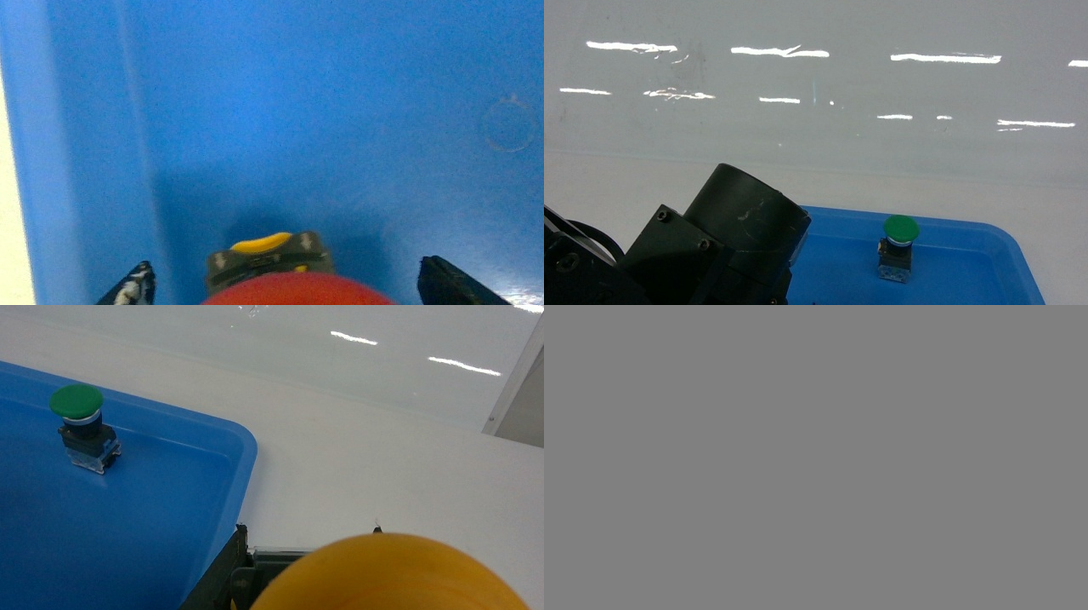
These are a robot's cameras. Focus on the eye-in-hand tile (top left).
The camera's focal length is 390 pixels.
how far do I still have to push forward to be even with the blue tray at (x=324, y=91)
about 4.0 cm
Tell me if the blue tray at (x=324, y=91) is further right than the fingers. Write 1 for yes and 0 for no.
1
